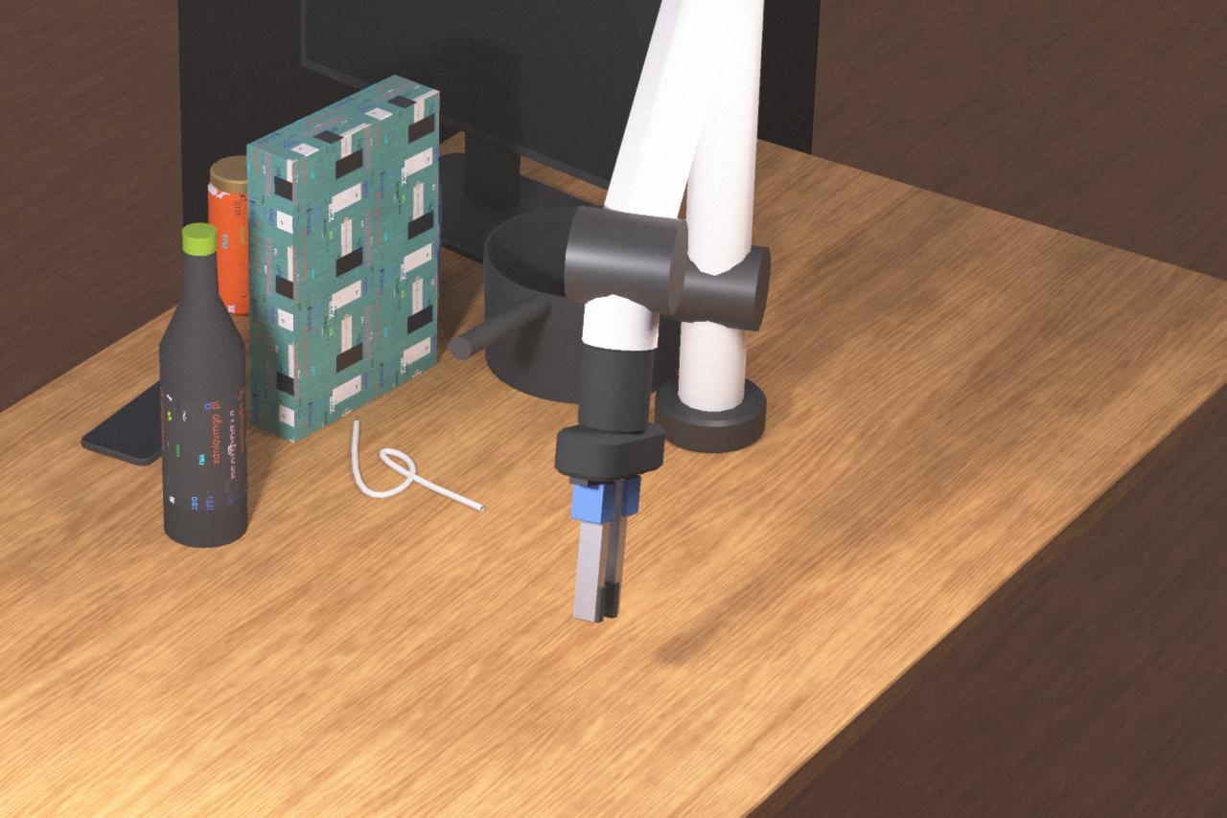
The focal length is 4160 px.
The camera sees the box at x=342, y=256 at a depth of 12.7 ft.
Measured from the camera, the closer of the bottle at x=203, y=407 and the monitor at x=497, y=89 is the bottle.
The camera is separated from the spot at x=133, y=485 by 12.6 ft.
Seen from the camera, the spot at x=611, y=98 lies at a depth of 13.6 ft.
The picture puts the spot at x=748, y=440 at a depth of 12.9 ft.
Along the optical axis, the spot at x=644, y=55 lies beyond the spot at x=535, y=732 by 1.9 ft.
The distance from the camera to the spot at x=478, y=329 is 12.5 ft.
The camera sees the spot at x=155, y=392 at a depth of 13.0 ft.
